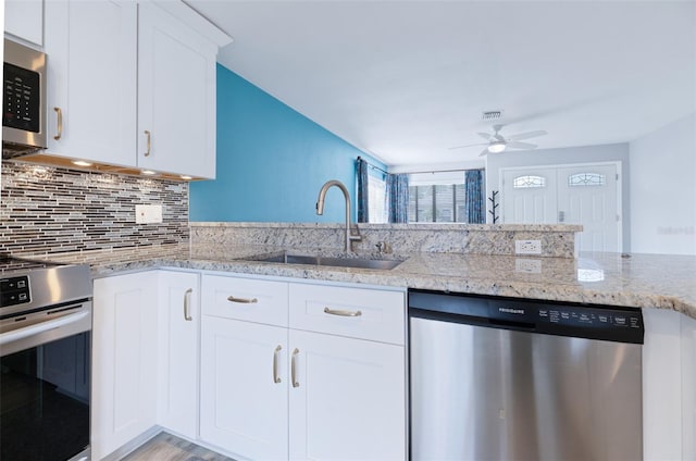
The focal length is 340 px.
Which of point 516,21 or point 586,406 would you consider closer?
point 586,406

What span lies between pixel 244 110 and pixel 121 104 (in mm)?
1326

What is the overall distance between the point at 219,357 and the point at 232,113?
1.95 metres

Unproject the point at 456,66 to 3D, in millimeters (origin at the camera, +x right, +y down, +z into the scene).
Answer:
(852, -1289, 2641)

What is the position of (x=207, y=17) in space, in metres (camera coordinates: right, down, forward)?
(-0.82, -1.24, 1.96)

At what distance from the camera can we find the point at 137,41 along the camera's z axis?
1622 mm

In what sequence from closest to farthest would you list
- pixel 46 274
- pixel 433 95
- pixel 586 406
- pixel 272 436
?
pixel 586 406 → pixel 46 274 → pixel 272 436 → pixel 433 95

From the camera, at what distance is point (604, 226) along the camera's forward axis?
529 cm

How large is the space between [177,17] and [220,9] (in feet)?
0.77

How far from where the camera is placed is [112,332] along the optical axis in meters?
1.35

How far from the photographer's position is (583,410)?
901 mm

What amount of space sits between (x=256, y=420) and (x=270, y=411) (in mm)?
87

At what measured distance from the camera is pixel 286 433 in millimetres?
1272

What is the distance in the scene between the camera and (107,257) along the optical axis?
152cm

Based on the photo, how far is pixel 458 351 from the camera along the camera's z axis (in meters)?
1.02

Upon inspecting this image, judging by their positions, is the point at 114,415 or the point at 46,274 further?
the point at 114,415

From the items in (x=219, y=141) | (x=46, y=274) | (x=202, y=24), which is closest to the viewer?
(x=46, y=274)

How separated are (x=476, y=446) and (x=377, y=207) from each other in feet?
19.9

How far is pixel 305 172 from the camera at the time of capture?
3.76m

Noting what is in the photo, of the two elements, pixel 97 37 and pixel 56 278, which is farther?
pixel 97 37

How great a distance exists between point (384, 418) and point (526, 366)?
0.48 metres

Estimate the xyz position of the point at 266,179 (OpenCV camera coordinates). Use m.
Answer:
(-0.74, -0.46, 3.07)

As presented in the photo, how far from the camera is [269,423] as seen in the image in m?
1.30
